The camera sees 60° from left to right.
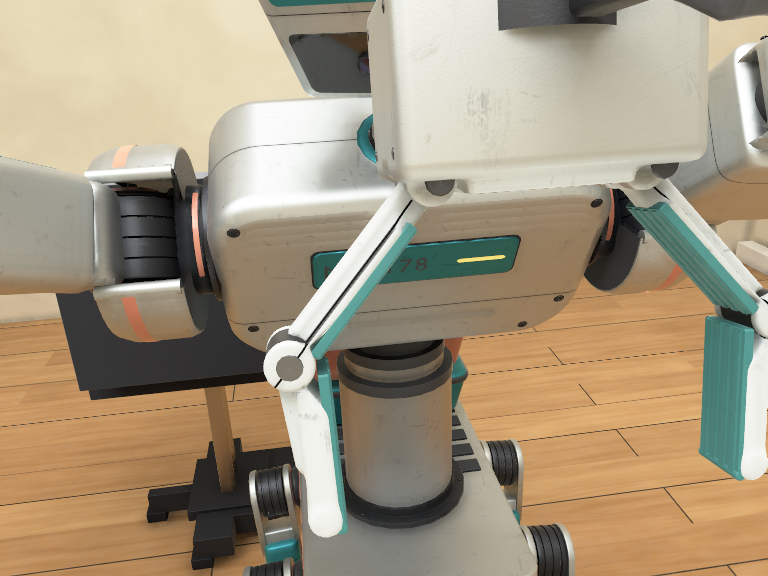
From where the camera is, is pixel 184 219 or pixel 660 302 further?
pixel 660 302

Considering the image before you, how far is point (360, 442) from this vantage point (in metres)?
0.914

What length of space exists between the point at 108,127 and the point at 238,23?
2.271ft

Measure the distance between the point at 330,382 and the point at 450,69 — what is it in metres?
0.106

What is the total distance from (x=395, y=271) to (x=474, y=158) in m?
0.486

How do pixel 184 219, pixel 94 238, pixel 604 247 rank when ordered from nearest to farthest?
pixel 94 238
pixel 184 219
pixel 604 247

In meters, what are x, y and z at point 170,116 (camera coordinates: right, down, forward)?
(-0.895, -0.719, 2.782)

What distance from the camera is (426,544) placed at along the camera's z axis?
0.899 m

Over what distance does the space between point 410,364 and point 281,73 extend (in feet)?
7.263

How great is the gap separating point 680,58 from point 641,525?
1721mm

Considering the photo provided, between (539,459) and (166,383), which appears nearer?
(166,383)

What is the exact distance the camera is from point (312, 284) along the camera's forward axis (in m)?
0.679

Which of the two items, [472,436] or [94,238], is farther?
[472,436]

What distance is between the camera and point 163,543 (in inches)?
66.57

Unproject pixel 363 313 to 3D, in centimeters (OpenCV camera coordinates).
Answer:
(-2.3, 2.8, 73.3)

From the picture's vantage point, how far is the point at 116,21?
8.602ft

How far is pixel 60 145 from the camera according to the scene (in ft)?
9.063

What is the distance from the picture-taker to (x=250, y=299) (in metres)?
0.685

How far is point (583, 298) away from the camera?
9.830 feet

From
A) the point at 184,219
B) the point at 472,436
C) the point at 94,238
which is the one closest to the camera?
the point at 94,238

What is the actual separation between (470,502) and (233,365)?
23.57 inches

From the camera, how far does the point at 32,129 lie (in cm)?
272.4

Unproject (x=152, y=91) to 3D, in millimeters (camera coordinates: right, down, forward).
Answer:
(-954, -810, 2736)
